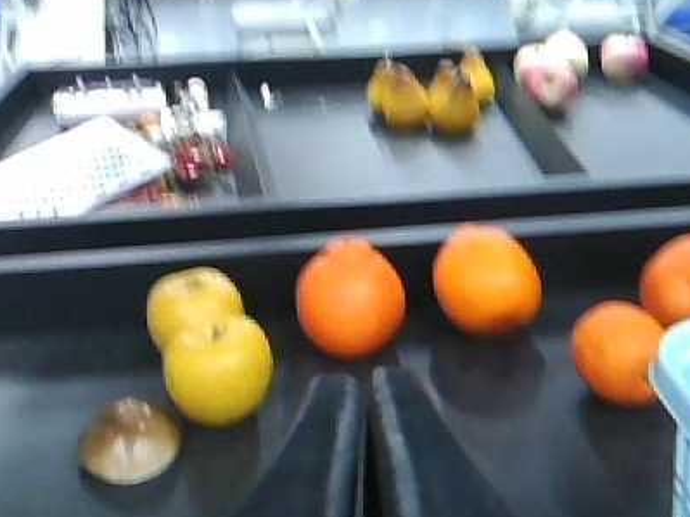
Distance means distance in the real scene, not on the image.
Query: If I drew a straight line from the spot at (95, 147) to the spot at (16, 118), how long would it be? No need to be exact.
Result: Approx. 0.29 m
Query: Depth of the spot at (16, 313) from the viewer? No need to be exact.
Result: Approx. 0.78 m
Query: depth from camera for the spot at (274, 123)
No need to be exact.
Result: Approx. 1.36 m
